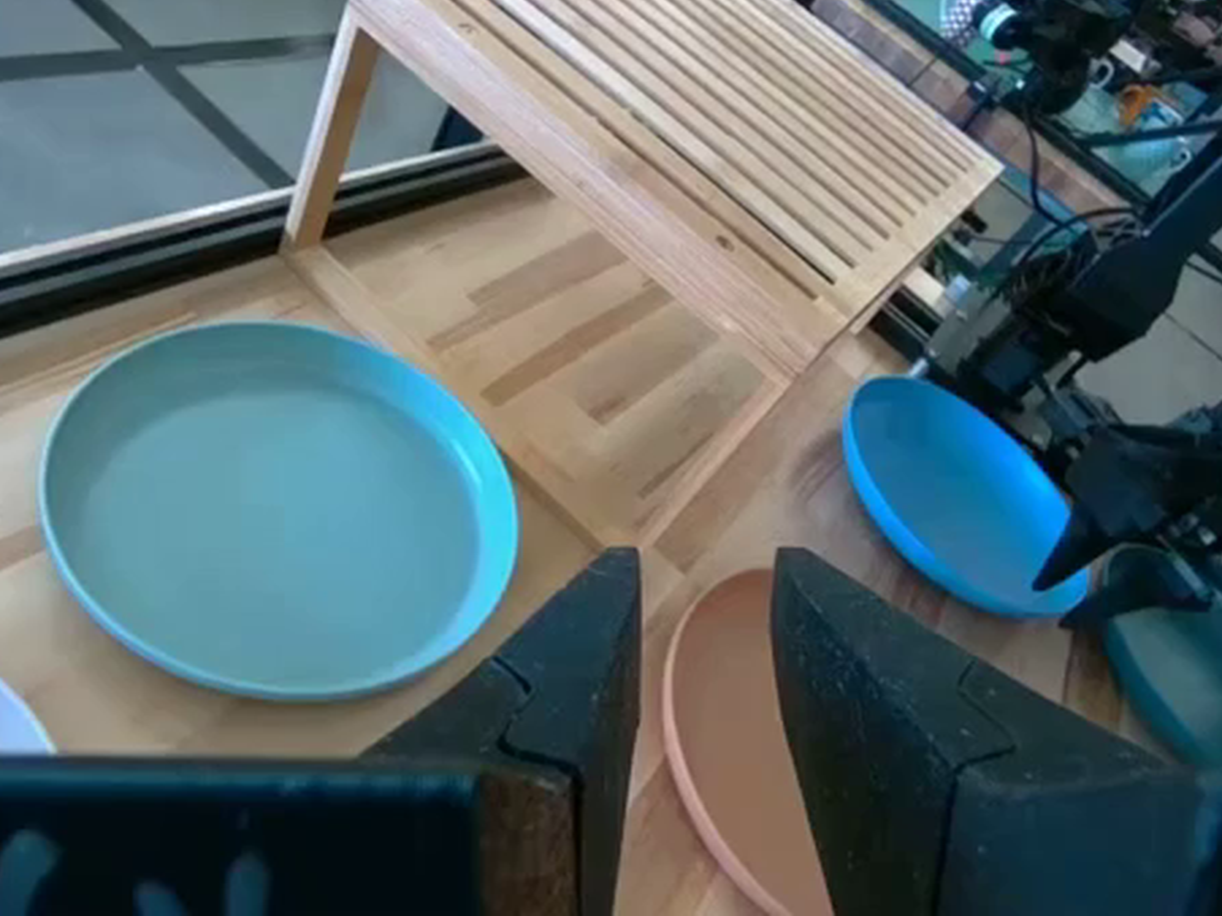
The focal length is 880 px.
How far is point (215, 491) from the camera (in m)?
0.361
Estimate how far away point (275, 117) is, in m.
2.050
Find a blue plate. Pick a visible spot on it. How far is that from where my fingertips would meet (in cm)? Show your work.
Where the fingertips would meet: pixel (718, 589), depth ≈ 11.0 cm
Blue plate: pixel (280, 505), depth ≈ 37.2 cm
Ahead = object depth - fingertip depth = 37.2 - 11.0 = 26.2 cm
Right of the fingertips ≈ -16.2 cm
Down from the fingertips ≈ 1.0 cm
Straight-line distance = √(ahead² + right² + down²) = √(26.2² + (-16.2)² + 1.0²) = 30.8 cm
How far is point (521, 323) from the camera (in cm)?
53.1
